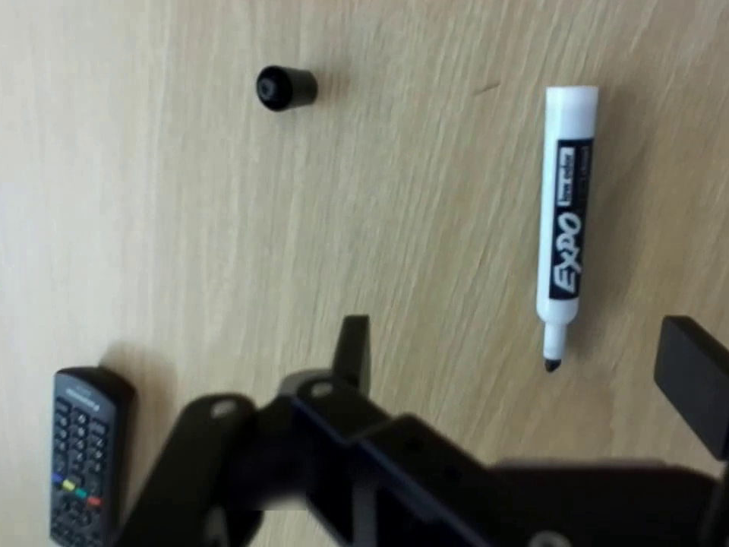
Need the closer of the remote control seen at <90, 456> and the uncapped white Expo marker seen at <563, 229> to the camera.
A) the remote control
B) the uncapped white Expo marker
B) the uncapped white Expo marker
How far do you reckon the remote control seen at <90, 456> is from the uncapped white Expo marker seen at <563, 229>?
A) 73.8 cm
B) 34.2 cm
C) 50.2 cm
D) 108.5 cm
B) 34.2 cm
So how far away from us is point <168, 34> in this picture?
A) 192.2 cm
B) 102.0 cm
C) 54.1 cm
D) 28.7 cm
D) 28.7 cm
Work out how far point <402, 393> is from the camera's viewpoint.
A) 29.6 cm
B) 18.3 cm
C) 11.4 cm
A) 29.6 cm
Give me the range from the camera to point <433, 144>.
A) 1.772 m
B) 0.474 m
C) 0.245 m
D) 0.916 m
C) 0.245 m
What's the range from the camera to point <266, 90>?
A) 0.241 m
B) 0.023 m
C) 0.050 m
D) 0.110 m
A) 0.241 m
